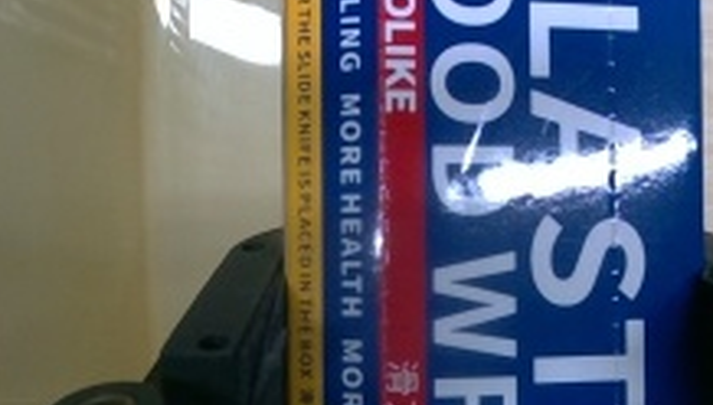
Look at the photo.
In the real scene, the spot at pixel (x=462, y=318) and the spot at pixel (x=103, y=60) are separated by 209mm, point to point.
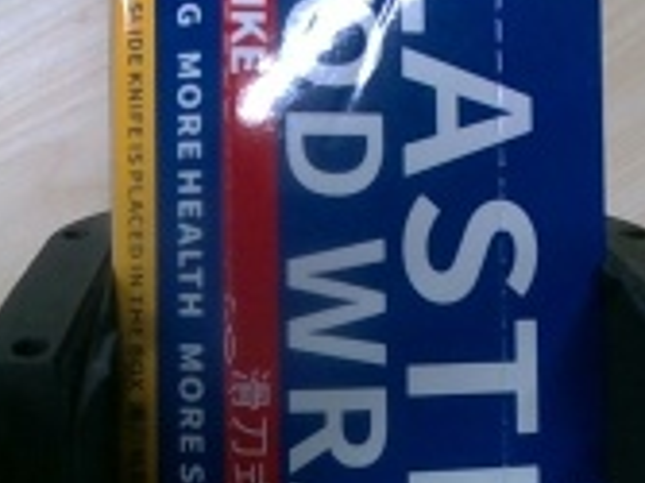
In the real scene, the spot at pixel (x=384, y=175) and the spot at pixel (x=210, y=148) are separated by 19mm, point to point.
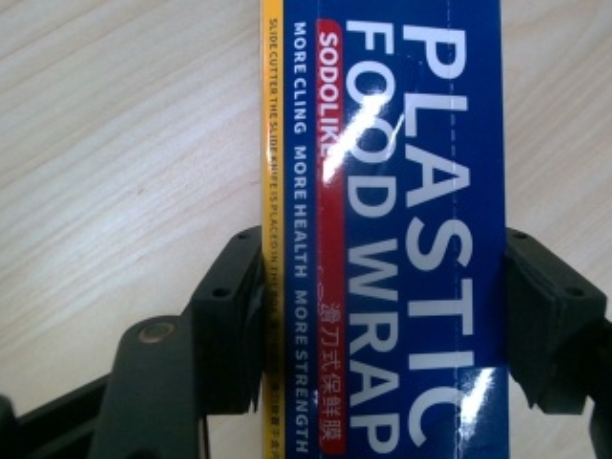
In the real scene, the spot at pixel (x=284, y=138) and the spot at pixel (x=356, y=127) are separated by 16mm, point to point.
